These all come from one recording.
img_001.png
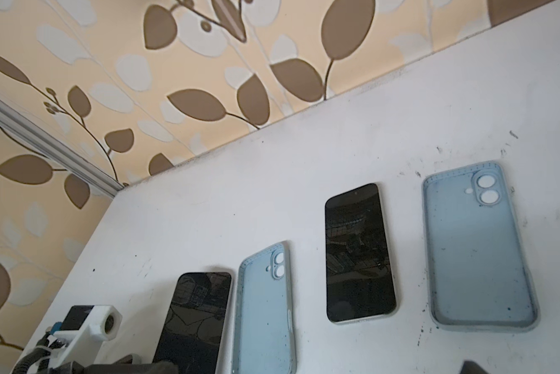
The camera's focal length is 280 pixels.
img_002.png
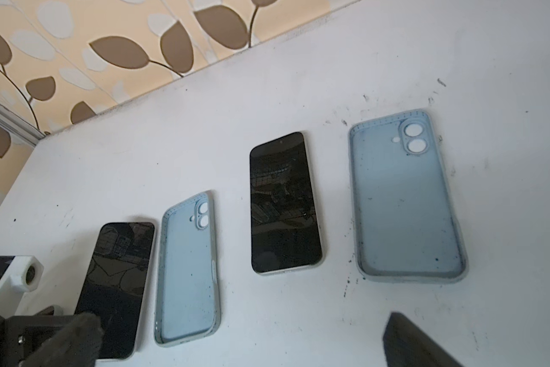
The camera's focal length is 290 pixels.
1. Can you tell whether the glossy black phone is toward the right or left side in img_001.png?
left
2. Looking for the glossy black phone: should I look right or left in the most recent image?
left
